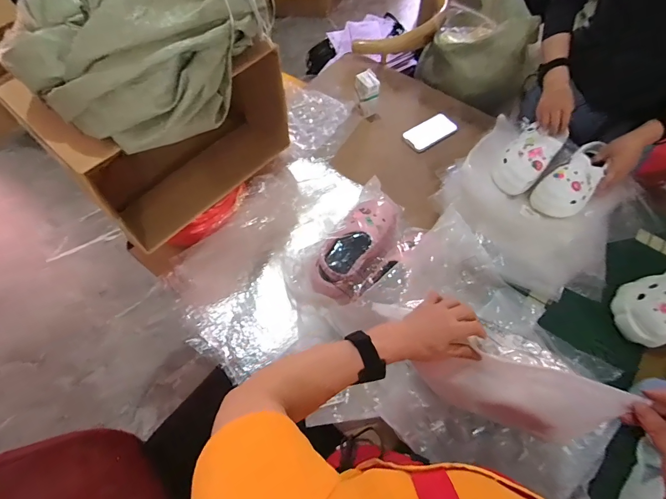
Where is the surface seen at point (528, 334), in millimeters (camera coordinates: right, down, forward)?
(414, 180, 751)

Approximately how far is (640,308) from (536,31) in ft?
2.71

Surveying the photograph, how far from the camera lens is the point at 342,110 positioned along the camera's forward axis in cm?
111.8

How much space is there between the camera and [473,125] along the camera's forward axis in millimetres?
1103

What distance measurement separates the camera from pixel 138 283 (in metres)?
1.63

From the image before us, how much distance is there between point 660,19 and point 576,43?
0.782 feet

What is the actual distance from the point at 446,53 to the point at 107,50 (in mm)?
1001

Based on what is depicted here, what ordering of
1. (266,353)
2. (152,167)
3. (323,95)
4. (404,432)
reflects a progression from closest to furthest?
1. (404,432)
2. (266,353)
3. (152,167)
4. (323,95)

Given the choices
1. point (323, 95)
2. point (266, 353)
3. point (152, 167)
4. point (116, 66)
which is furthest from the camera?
point (323, 95)

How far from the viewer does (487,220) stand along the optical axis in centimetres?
84.4

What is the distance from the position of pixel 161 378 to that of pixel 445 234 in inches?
49.17

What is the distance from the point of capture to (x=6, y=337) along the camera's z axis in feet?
4.89

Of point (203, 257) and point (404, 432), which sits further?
point (203, 257)

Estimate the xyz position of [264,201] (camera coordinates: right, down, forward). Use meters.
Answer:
(-0.165, -0.117, 0.854)

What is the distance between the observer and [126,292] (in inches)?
63.21

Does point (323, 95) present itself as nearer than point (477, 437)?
No

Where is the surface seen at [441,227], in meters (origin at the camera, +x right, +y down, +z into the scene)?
(0.240, -0.049, 0.782)

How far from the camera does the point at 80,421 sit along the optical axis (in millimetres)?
1373

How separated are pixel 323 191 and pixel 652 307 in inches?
29.86

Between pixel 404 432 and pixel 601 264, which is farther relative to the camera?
pixel 601 264

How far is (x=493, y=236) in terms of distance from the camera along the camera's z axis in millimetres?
831

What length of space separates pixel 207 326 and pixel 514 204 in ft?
2.59

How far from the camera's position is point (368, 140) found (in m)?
1.09
